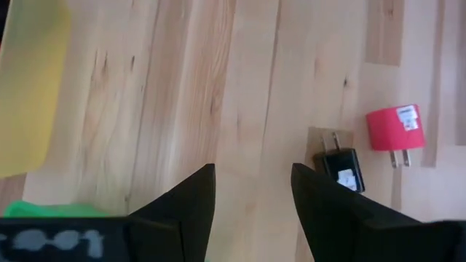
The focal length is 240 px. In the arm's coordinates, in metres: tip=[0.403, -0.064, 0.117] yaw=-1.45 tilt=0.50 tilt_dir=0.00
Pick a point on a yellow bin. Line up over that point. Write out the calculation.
Yellow bin: at (34, 43)
Spot straight below the gripper: (237, 171)
Error right in the picture ≈ -0.170 m
Error up in the picture ≈ 0.104 m
Picture right, in the arm's axes = (cos(yaw), sin(yaw)) = (cos(-1.45), sin(-1.45)) = (0.121, -0.993)
Picture up, in the arm's axes = (-sin(yaw), cos(yaw)) = (0.993, 0.121)
Move = error right × picture right + error up × picture up = -0.170 × (0.121, -0.993) + 0.104 × (0.993, 0.121) = (0.083, 0.181) m
Target = tip + move = (0.403, -0.064) + (0.083, 0.181) = (0.486, 0.117) m
Length of the move = √(0.083² + 0.181²) = 0.199 m
Lined up before the move (within 0.02 m)? 0.199 ≥ 0.02, so no
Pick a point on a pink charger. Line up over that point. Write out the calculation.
Pink charger: at (394, 122)
Spot straight below the gripper: (237, 171)
Error right in the picture ≈ 0.137 m
Error up in the picture ≈ 0.043 m
Picture right, in the arm's axes = (cos(yaw), sin(yaw)) = (cos(-1.45), sin(-1.45)) = (0.121, -0.993)
Picture up, in the arm's axes = (-sin(yaw), cos(yaw)) = (0.993, 0.121)
Move = error right × picture right + error up × picture up = 0.137 × (0.121, -0.993) + 0.043 × (0.993, 0.121) = (0.059, -0.131) m
Target = tip + move = (0.403, -0.064) + (0.059, -0.131) = (0.462, -0.195) m
Length of the move = √(0.059² + (-0.131)²) = 0.144 m
Lined up before the move (within 0.02 m)? 0.144 ≥ 0.02, so no
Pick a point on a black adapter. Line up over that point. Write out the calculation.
Black adapter: at (336, 162)
Spot straight below the gripper: (237, 171)
Error right in the picture ≈ 0.083 m
Error up in the picture ≈ 0.008 m
Picture right, in the arm's axes = (cos(yaw), sin(yaw)) = (cos(-1.45), sin(-1.45)) = (0.121, -0.993)
Picture up, in the arm's axes = (-sin(yaw), cos(yaw)) = (0.993, 0.121)
Move = error right × picture right + error up × picture up = 0.083 × (0.121, -0.993) + 0.008 × (0.993, 0.121) = (0.018, -0.081) m
Target = tip + move = (0.403, -0.064) + (0.018, -0.081) = (0.421, -0.145) m
Length of the move = √(0.018² + (-0.081)²) = 0.083 m
Lined up before the move (within 0.02 m)? 0.083 ≥ 0.02, so no
